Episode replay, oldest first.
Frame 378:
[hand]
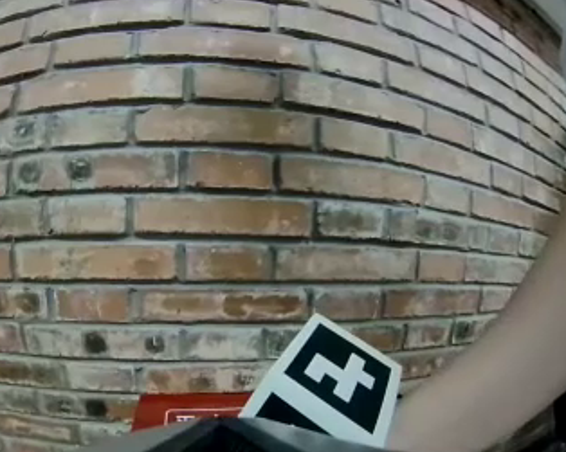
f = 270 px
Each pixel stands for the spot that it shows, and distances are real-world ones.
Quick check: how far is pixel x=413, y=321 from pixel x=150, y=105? 51.4 centimeters.
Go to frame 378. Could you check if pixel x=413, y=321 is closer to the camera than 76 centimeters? Yes.
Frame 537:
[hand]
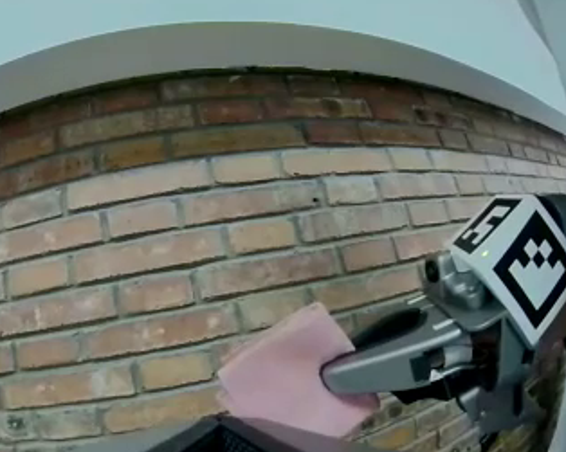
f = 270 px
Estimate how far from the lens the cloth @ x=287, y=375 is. 18.5 centimeters.
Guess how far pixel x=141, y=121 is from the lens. 42.4 centimeters.
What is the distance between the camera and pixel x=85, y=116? 39.5 centimeters.
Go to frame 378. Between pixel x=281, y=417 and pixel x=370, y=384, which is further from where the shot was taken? Pixel x=370, y=384.
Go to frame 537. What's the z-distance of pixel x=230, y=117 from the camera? 47.7 centimeters.
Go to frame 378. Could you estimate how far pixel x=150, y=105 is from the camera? 32.2 centimeters.
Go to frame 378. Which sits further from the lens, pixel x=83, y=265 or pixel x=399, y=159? Pixel x=399, y=159.
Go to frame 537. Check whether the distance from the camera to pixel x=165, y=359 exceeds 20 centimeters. Yes.
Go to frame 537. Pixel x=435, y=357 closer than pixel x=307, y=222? Yes.
